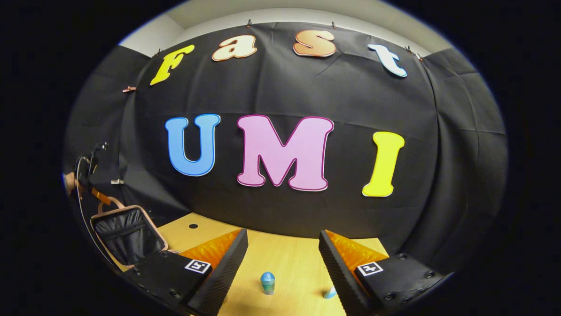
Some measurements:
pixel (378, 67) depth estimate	44.0 centimetres
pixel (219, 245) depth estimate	10.0 centimetres
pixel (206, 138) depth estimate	58.8 centimetres
